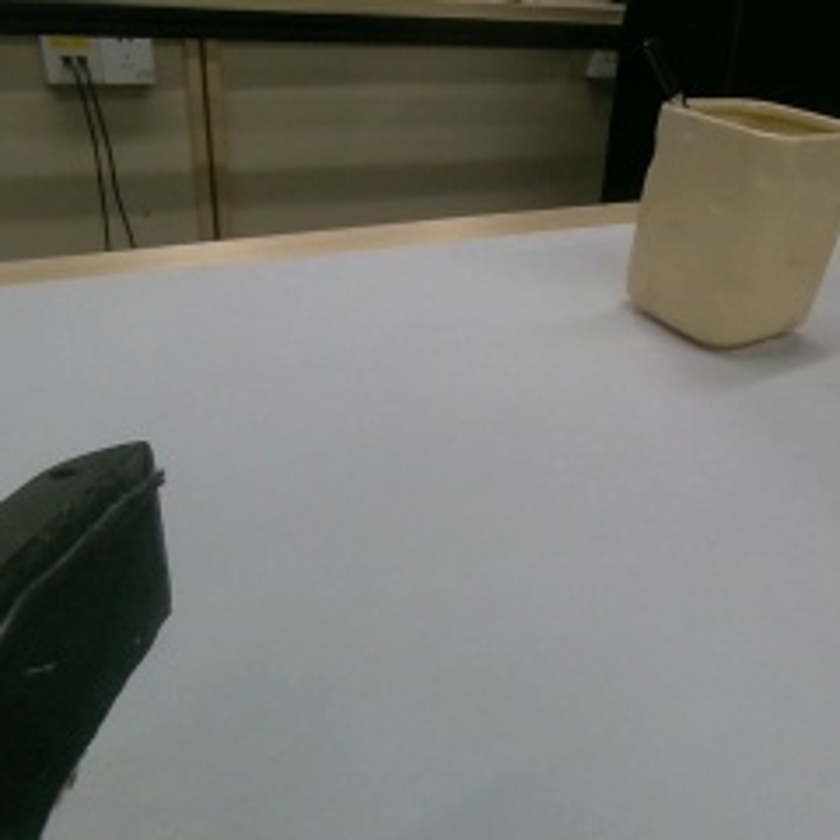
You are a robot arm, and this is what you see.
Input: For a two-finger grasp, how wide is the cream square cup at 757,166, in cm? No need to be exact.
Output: My estimate is 9 centimeters.
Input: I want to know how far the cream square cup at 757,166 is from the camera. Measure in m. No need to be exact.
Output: Approximately 0.34 meters.
